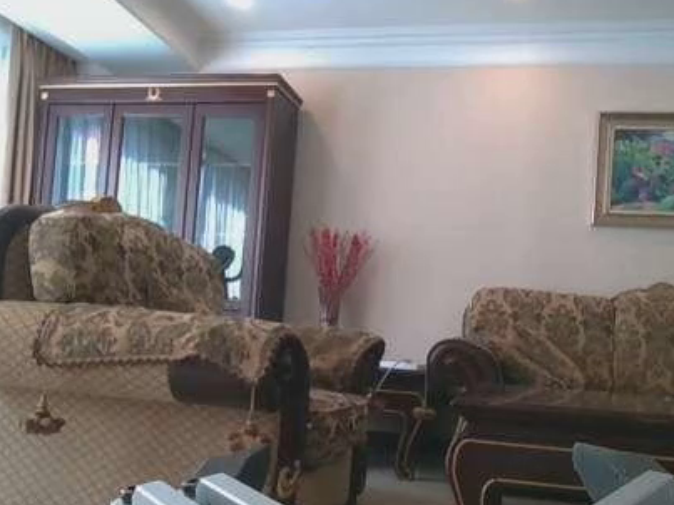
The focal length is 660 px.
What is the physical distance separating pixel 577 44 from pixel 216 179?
2191 millimetres

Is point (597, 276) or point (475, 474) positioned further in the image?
point (597, 276)

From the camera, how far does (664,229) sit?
11.384 feet

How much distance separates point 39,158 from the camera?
4.143 m

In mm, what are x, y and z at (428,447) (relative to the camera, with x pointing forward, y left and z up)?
(3256, -467, -991)

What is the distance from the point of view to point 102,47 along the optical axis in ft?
13.879

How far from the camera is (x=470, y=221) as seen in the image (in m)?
3.761

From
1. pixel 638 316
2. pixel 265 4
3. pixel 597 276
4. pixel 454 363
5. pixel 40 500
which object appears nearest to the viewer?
pixel 40 500

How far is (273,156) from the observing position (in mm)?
3785

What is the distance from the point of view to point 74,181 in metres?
4.081

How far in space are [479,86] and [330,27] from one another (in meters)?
0.976

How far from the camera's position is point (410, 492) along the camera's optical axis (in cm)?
265.1

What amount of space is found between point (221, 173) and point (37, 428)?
2.422 meters

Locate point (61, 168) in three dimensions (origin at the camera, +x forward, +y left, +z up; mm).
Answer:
(4112, 1642, 496)

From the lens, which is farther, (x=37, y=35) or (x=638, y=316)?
(x=37, y=35)

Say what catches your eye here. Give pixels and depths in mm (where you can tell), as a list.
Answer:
- framed painting [669,169]: 3498 mm
- glass-fronted cabinet [169,181]

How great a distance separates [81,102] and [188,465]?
3078 mm

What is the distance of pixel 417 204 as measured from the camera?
3.861 meters
